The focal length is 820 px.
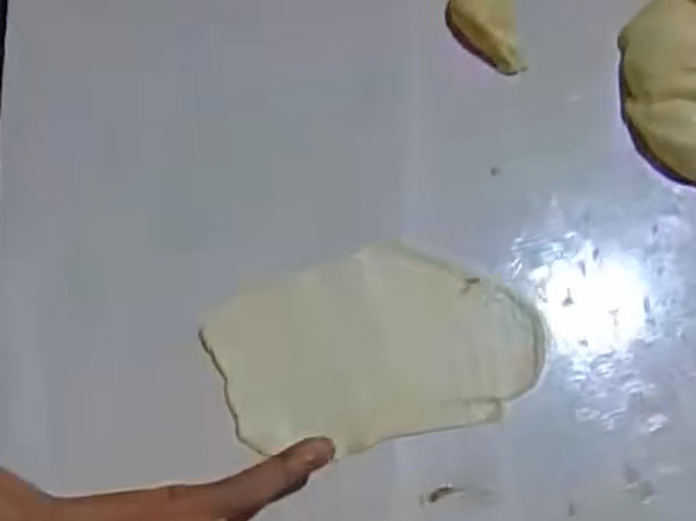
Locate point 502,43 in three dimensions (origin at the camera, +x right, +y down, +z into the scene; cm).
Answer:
(8.0, -11.1, 42.1)

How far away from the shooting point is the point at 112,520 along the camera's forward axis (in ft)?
1.044

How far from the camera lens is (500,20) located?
0.418m

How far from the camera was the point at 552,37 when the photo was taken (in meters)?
0.436

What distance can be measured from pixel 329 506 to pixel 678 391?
20.9 cm

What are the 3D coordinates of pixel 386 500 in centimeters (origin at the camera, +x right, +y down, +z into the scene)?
(1.7, 10.7, 36.2)

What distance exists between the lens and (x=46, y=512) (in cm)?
31.1

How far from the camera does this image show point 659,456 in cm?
44.9

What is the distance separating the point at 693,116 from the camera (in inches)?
16.30

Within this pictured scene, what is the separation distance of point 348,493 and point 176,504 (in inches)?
3.02

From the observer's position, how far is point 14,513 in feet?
1.004

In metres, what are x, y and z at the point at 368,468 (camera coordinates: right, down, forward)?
(0.010, 0.094, 0.366)

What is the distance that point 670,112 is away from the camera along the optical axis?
416 mm

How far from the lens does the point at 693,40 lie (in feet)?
1.387
